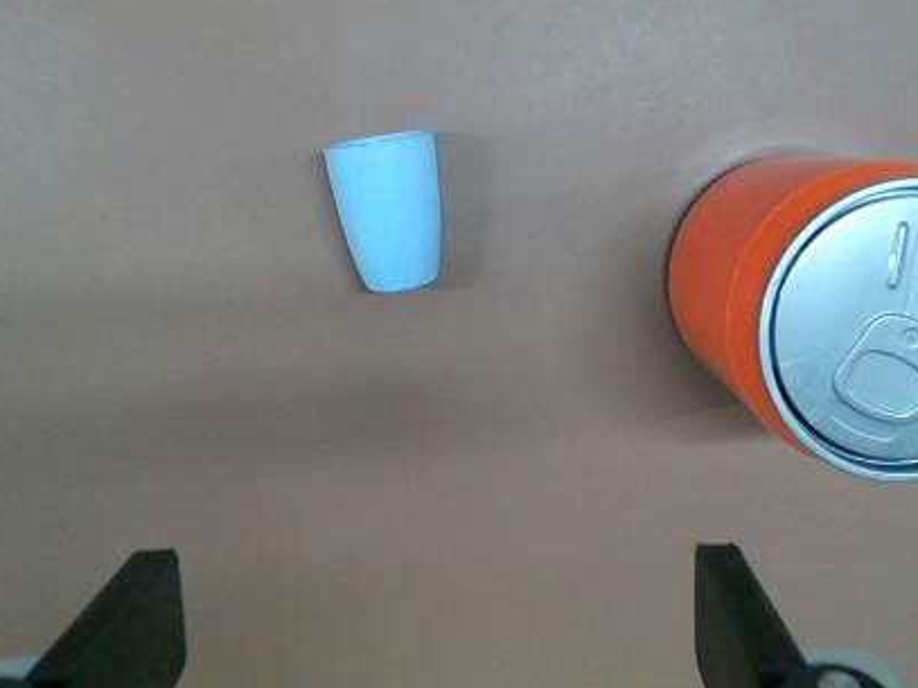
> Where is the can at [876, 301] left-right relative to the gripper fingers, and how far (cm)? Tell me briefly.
The left/right gap between the gripper fingers and the can at [876, 301] measures 21.5 centimeters right.
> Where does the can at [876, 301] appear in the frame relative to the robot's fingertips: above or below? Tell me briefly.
The can at [876, 301] appears above the robot's fingertips in the frame.
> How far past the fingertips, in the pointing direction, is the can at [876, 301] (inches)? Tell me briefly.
The approach depth from the fingertips to the can at [876, 301] is about 11.8 inches.
